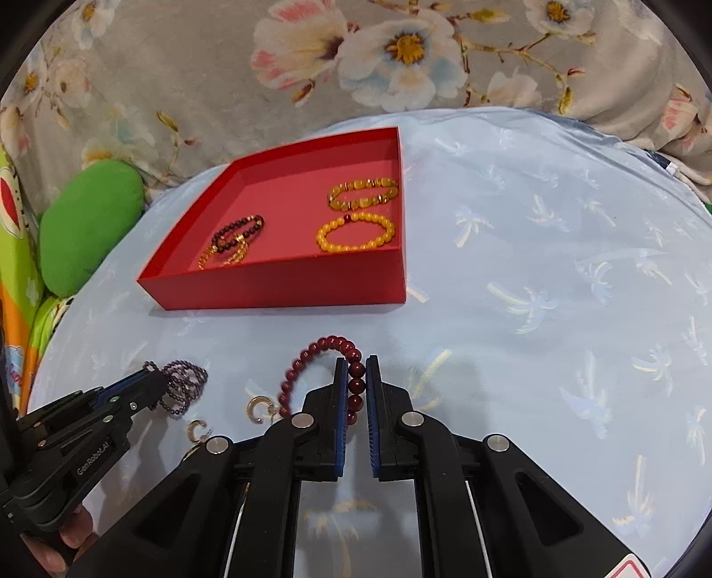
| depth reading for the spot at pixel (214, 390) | 6.6 in |
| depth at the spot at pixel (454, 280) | 7.4 in |
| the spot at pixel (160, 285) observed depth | 7.8 in |
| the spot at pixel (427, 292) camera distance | 7.3 in |
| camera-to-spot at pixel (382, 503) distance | 4.2 in |
